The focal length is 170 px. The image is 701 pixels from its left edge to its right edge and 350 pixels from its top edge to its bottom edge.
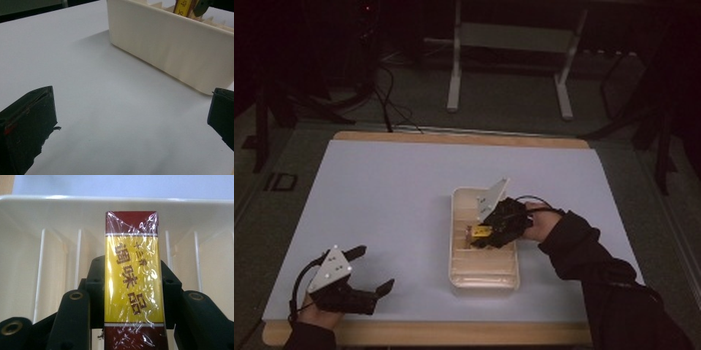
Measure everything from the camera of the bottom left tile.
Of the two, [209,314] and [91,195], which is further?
[91,195]

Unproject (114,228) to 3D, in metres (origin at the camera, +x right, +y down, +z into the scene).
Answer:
(-0.001, -0.014, 0.068)

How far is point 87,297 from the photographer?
6.9 cm

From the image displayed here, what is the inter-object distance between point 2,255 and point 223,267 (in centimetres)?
18.5

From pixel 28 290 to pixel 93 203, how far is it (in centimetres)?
11.5

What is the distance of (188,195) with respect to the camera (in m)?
0.23

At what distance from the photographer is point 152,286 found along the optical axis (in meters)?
0.07

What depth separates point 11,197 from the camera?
10.7 centimetres

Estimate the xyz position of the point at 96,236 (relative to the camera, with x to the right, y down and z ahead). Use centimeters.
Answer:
(-2.0, -2.5, 15.7)

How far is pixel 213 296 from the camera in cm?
16.0

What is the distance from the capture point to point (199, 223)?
0.14 meters

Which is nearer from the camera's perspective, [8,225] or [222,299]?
[8,225]

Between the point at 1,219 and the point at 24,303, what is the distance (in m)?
0.08

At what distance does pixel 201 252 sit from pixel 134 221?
0.14 meters

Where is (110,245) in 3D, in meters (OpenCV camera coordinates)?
(-0.003, -0.007, 0.068)

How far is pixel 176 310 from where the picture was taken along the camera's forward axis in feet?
0.26

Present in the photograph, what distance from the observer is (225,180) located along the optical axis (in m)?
0.23

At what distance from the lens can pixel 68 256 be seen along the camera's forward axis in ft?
0.61

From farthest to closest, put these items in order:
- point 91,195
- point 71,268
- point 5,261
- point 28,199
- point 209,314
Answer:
point 91,195 > point 71,268 > point 5,261 > point 28,199 > point 209,314

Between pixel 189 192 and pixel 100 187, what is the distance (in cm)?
12.0

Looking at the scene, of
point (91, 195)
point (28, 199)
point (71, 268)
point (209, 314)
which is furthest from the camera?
point (91, 195)

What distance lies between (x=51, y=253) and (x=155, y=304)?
11.4cm

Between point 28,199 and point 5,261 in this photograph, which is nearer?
point 28,199
